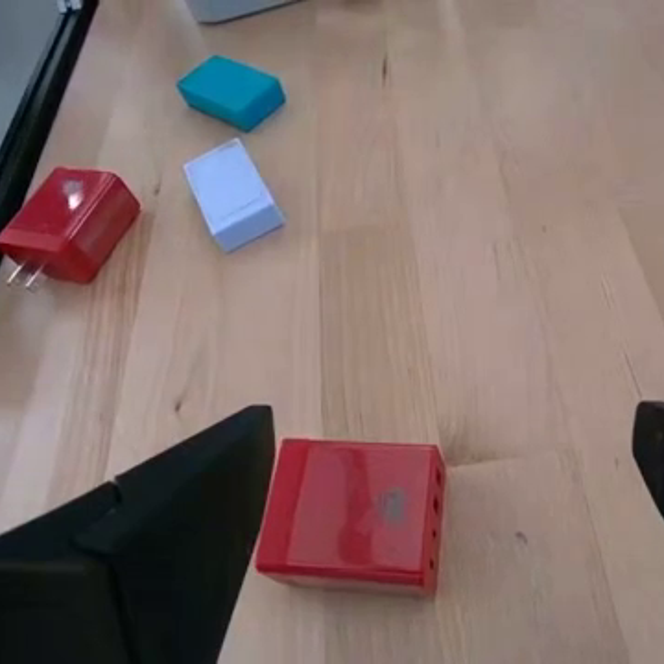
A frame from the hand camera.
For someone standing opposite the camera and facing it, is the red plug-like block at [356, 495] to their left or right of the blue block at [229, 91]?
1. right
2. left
2.
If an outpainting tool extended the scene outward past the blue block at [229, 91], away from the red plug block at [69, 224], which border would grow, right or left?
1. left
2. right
2.
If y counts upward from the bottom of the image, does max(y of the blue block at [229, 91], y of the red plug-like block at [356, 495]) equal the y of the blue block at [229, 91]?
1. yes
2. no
1.
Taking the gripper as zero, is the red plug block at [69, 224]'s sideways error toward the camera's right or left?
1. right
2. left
2.
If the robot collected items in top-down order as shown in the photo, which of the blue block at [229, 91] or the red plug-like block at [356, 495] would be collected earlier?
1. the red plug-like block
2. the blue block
2.
